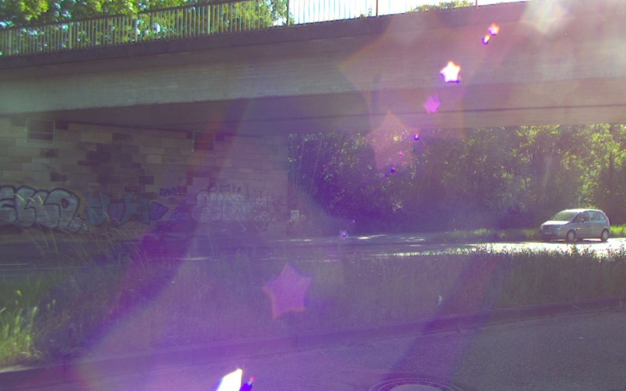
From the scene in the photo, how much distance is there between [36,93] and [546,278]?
707 inches

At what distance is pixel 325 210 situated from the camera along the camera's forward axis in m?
33.5

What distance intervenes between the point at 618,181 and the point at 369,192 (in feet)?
81.3

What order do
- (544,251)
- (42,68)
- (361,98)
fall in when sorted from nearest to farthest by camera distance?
(544,251) < (361,98) < (42,68)

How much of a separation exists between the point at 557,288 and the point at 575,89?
8.83 m

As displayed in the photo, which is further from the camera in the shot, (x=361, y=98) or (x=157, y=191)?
(x=157, y=191)

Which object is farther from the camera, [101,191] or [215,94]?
[101,191]

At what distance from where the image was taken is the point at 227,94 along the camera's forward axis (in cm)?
1660

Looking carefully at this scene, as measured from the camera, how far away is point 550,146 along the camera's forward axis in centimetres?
4333

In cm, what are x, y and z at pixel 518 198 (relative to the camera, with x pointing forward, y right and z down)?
(3603, 1429, 22)

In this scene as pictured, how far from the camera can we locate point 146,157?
22612mm

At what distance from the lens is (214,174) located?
23.7 m

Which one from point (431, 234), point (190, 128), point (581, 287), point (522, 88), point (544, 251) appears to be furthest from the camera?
point (431, 234)

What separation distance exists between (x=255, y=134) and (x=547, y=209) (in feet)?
76.4

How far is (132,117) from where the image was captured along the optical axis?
21366 mm

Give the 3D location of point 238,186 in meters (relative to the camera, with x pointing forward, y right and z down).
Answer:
(24.19, -3.21, -0.38)

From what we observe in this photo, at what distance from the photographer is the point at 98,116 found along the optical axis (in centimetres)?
2130

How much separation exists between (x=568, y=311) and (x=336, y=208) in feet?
79.5

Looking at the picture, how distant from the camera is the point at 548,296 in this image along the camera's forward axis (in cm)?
712

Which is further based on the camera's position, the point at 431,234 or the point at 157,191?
the point at 431,234

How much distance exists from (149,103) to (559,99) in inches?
512

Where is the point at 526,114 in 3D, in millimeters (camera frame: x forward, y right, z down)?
(18495, 7608, -2779)

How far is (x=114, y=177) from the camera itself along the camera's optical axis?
72.5ft
